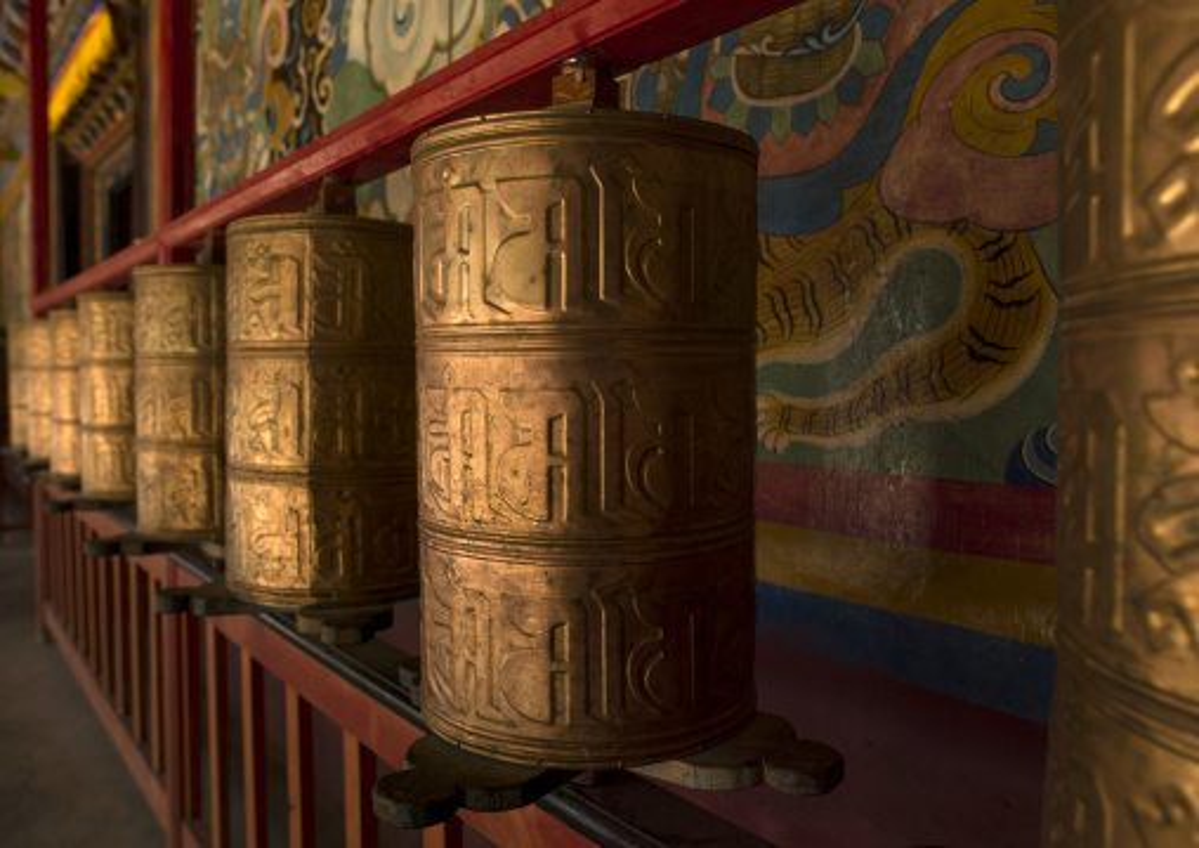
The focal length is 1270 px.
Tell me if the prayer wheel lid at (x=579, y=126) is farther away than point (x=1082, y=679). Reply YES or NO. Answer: YES
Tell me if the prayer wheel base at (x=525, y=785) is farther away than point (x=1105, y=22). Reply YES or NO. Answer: YES
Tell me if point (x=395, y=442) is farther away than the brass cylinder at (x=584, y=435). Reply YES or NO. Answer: YES
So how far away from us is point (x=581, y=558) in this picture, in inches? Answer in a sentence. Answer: Along the camera's viewing axis, point (x=581, y=558) is 43.8 inches out.
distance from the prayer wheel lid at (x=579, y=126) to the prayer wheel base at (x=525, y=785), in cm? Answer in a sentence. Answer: distance from the prayer wheel lid at (x=579, y=126) to the prayer wheel base at (x=525, y=785) is roughly 58.0 centimeters
